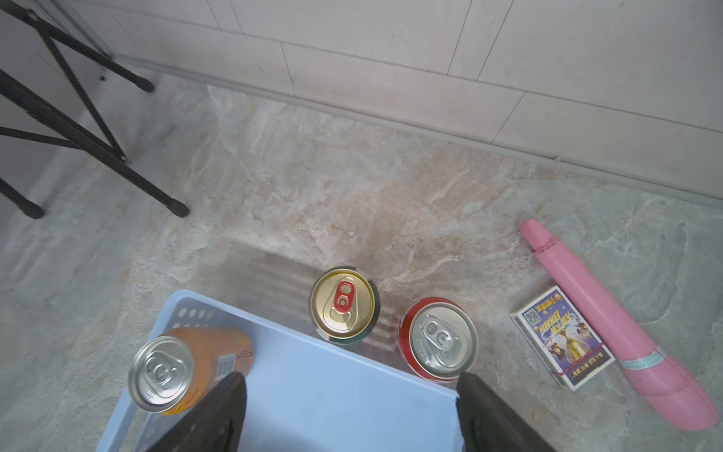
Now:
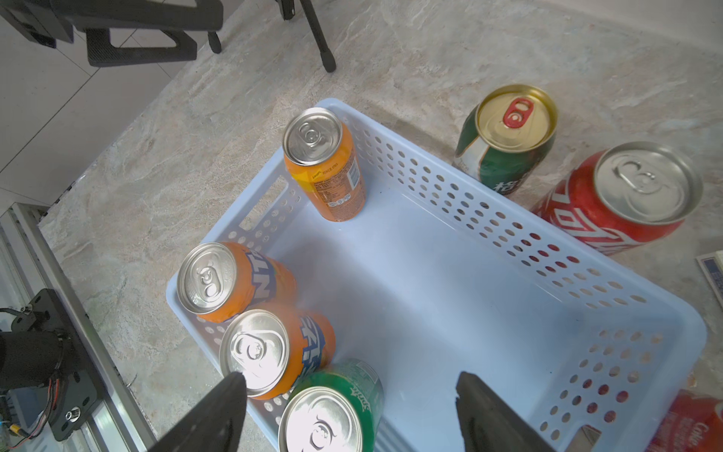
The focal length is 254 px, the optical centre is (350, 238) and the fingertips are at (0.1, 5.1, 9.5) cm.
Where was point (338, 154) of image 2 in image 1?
[196, 376]
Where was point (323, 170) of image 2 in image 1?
[184, 402]
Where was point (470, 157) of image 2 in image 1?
[322, 333]
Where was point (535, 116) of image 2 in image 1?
[358, 296]
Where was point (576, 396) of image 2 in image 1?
out of view
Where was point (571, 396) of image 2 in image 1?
out of view
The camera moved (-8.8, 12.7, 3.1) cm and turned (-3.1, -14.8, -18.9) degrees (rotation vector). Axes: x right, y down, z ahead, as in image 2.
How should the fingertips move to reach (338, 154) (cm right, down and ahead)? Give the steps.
In image 1: (196, 376)
Lens distortion: small, but non-square pixels can throw off triangulation
Estimated depth ≈ 21.7 cm
Right of the camera ≈ -1.0 cm
Down from the camera ≈ -6.7 cm
From the fingertips = (right, down, depth) - fingertips = (-1.0, -6.7, 21.7) - (0.1, 5.1, 9.5) = (-1.1, -11.8, 12.2) cm
Between the fingers? no
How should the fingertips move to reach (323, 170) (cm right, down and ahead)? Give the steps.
In image 1: (184, 402)
Lens distortion: small, but non-square pixels can throw off triangulation
Estimated depth ≈ 21.9 cm
Right of the camera ≈ -2.3 cm
Down from the camera ≈ -5.5 cm
From the fingertips = (right, down, depth) - fingertips = (-2.3, -5.5, 21.9) - (0.1, 5.1, 9.5) = (-2.4, -10.6, 12.4) cm
Between the fingers? no
